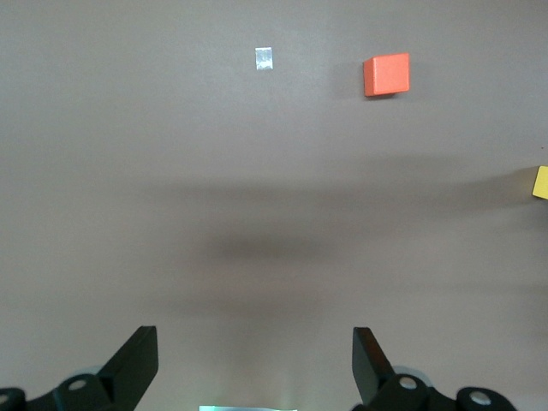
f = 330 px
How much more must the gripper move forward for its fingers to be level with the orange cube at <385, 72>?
30.6 cm
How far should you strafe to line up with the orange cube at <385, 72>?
right by 15.8 cm
